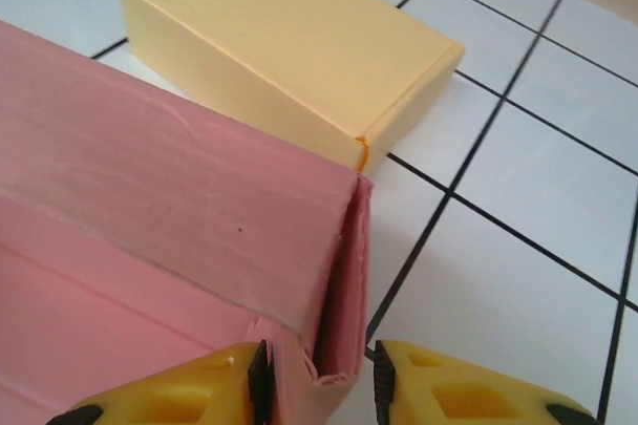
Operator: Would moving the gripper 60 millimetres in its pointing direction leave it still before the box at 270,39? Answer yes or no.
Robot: Yes.
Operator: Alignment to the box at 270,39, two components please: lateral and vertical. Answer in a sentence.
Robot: 23 millimetres to the left and 58 millimetres up should do it.
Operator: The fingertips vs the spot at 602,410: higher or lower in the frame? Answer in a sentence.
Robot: The fingertips are higher in the frame.
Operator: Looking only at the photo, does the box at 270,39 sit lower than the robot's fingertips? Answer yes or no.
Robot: No.
